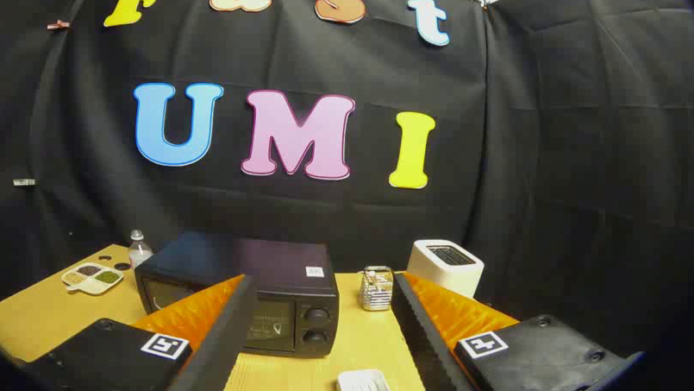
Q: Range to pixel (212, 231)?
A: It's roughly 85.4 cm from the lens.
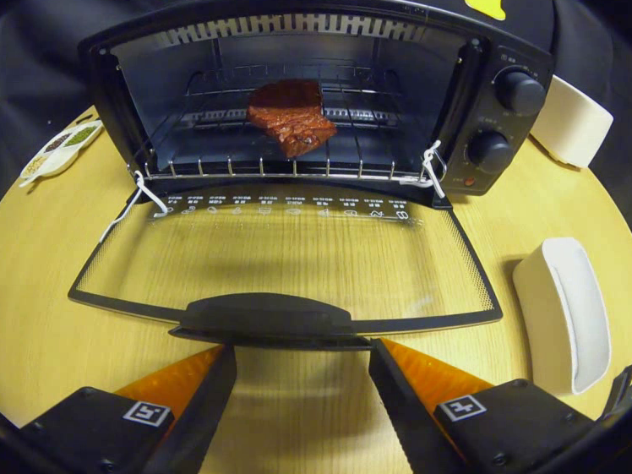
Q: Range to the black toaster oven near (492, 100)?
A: It's roughly 14.3 cm from the lens.
